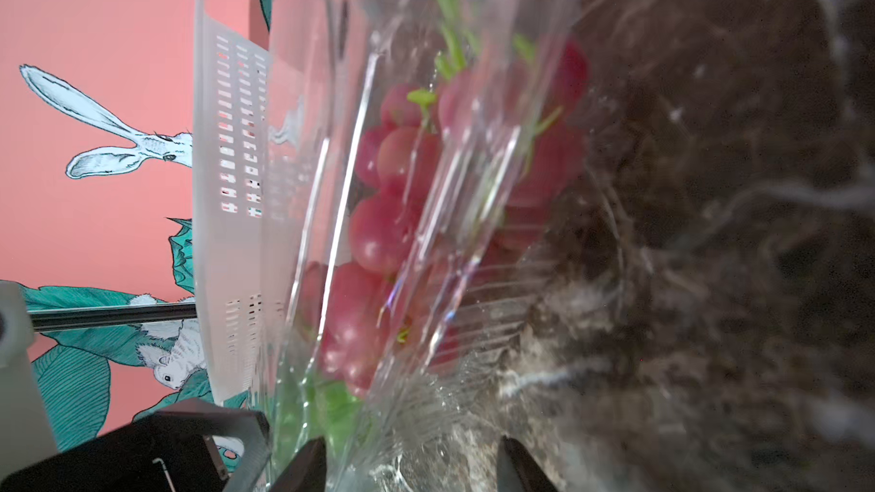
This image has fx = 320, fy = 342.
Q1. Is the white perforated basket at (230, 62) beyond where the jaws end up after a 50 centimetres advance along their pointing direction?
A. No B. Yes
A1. A

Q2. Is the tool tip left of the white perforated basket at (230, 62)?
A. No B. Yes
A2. A

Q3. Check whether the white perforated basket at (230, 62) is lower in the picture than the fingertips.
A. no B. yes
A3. A

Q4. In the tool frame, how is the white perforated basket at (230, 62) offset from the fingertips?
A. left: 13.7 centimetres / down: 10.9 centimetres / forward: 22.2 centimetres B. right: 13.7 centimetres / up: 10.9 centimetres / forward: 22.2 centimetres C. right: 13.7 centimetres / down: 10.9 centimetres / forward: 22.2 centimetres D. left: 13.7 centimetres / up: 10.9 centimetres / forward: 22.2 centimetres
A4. D

